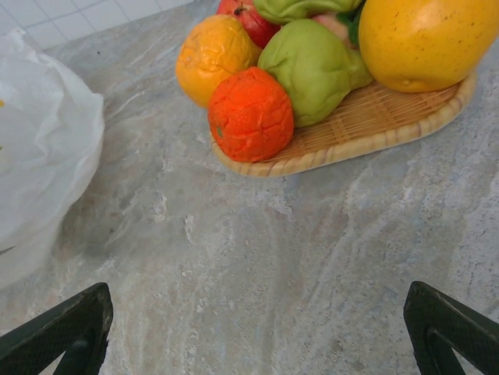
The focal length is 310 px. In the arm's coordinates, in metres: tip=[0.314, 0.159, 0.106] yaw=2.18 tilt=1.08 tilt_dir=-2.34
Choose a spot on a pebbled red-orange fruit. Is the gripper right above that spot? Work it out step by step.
Pebbled red-orange fruit: pixel (249, 113)
Going straight down, the gripper lands at: (316, 340)
Error right in the image ≈ -0.015 m
Error up in the image ≈ 0.119 m
Image right, in the arm's axes = (cos(yaw), sin(yaw)) = (cos(2.18), sin(2.18)) = (-0.572, 0.820)
Image up, in the arm's axes = (-sin(yaw), cos(yaw)) = (-0.820, -0.572)
Move = error right * image right + error up * image up = -0.015 * (-0.572, 0.820) + 0.119 * (-0.820, -0.572) = (-0.089, -0.080) m
Target = tip + move = (0.314, 0.159) + (-0.089, -0.080) = (0.225, 0.079) m
Distance to move = sqrt((-0.089)^2 + (-0.080)^2) = 0.120 m
Lined up (within 0.02 m)? 0.120 >= 0.02, so no
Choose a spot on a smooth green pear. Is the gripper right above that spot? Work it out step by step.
Smooth green pear: pixel (313, 71)
Going straight down, the gripper lands at: (316, 340)
Error right in the image ≈ 0.026 m
Error up in the image ≈ 0.150 m
Image right, in the arm's axes = (cos(yaw), sin(yaw)) = (cos(2.18), sin(2.18)) = (-0.572, 0.820)
Image up, in the arm's axes = (-sin(yaw), cos(yaw)) = (-0.820, -0.572)
Move = error right * image right + error up * image up = 0.026 * (-0.572, 0.820) + 0.150 * (-0.820, -0.572) = (-0.138, -0.064) m
Target = tip + move = (0.314, 0.159) + (-0.138, -0.064) = (0.176, 0.095) m
Distance to move = sqrt((-0.138)^2 + (-0.064)^2) = 0.152 m
Lined up (within 0.02 m)? 0.152 >= 0.02, so no
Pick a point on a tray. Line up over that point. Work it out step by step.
Tray: pixel (366, 141)
Going straight down, the gripper lands at: (316, 340)
Error right in the image ≈ 0.051 m
Error up in the image ≈ 0.111 m
Image right, in the arm's axes = (cos(yaw), sin(yaw)) = (cos(2.18), sin(2.18)) = (-0.572, 0.820)
Image up, in the arm's axes = (-sin(yaw), cos(yaw)) = (-0.820, -0.572)
Move = error right * image right + error up * image up = 0.051 * (-0.572, 0.820) + 0.111 * (-0.820, -0.572) = (-0.120, -0.022) m
Target = tip + move = (0.314, 0.159) + (-0.120, -0.022) = (0.194, 0.137) m
Distance to move = sqrt((-0.120)^2 + (-0.022)^2) = 0.122 m
Already lined up (within 0.02 m)? 0.122 >= 0.02, so no
